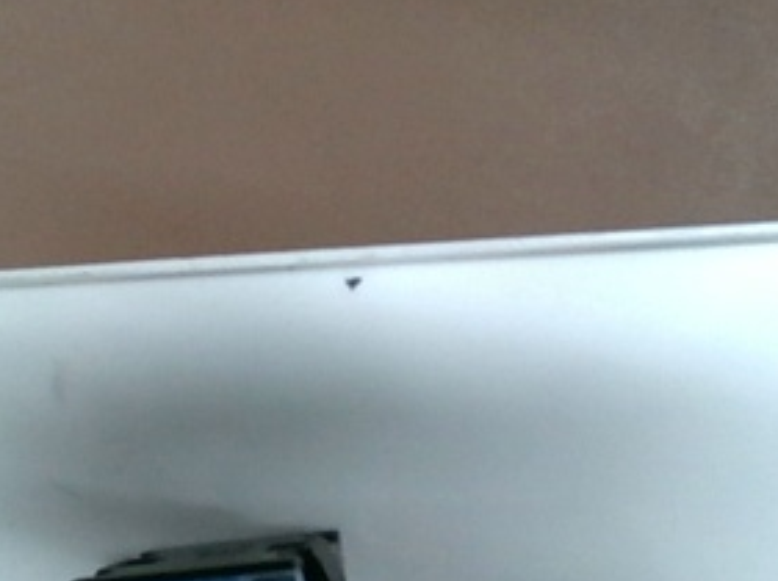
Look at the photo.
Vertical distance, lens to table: 371 mm
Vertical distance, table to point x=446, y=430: 208 mm
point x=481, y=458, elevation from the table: 207 mm
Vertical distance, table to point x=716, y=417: 208 mm
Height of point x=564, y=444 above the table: 207 mm
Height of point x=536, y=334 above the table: 209 mm
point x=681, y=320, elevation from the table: 209 mm
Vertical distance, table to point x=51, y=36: 0 mm
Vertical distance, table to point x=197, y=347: 209 mm
